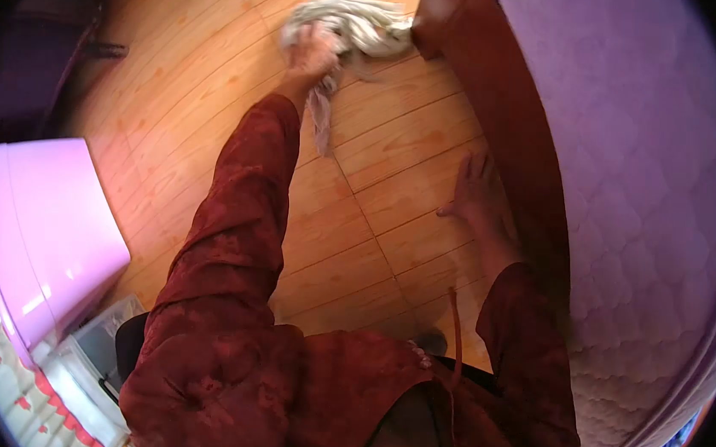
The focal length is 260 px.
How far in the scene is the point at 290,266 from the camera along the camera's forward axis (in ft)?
1.90

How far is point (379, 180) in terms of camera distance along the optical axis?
52.0 centimetres

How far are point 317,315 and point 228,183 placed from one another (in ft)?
1.50

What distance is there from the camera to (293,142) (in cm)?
29.2

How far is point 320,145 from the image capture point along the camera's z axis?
0.48 meters

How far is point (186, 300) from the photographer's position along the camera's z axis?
0.490 ft

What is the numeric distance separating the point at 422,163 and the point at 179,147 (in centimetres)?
55.7

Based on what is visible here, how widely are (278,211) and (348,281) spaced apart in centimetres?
35.4

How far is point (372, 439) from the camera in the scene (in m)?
0.14

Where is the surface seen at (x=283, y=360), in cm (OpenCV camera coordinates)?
(-4.9, 9.0, 15.0)

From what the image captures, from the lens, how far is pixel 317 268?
0.57m

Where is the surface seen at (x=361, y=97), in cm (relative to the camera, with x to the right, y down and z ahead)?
(0.7, -24.4, 46.6)

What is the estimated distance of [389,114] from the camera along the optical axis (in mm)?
485

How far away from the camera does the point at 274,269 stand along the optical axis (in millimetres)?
219

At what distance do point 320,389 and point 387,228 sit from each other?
37.9 centimetres

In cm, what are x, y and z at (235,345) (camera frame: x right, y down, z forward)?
(-6.6, 6.6, 12.0)
